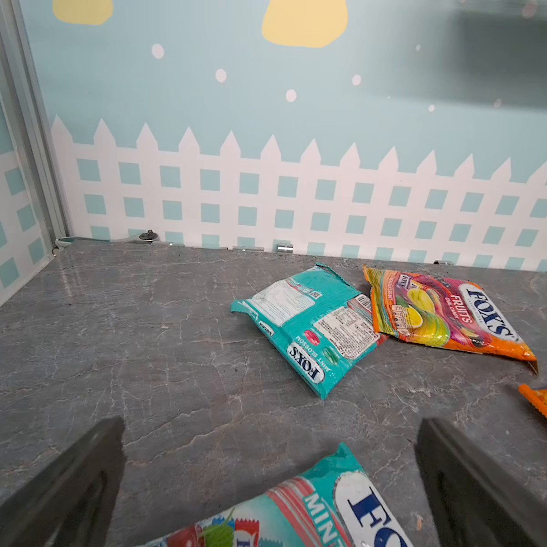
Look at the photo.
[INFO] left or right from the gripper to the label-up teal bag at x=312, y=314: right
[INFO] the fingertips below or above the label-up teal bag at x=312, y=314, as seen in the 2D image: below
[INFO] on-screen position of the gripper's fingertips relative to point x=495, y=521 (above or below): above
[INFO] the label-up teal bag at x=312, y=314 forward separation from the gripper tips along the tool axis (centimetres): 20.1
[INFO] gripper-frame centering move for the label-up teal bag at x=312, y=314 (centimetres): right by 4.8 / down by 9.9
